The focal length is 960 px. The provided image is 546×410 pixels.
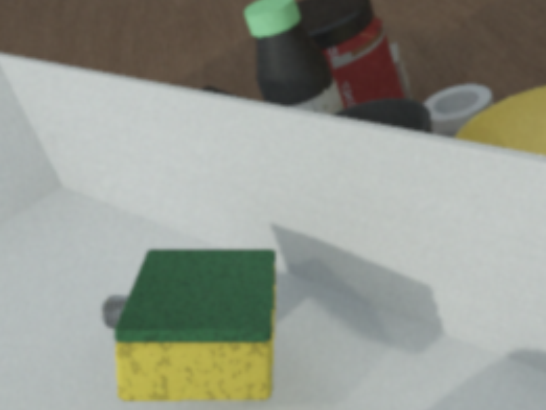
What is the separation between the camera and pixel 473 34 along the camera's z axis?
0.790m

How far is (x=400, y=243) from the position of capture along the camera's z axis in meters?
0.458

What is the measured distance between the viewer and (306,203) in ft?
1.662

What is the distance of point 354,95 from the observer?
2.049ft

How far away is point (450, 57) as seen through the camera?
0.765 metres

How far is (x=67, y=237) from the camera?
71.0 cm

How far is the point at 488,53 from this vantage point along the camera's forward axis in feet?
2.454

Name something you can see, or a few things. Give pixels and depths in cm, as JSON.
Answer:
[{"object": "sponge", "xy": [199, 327], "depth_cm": 40.9}]
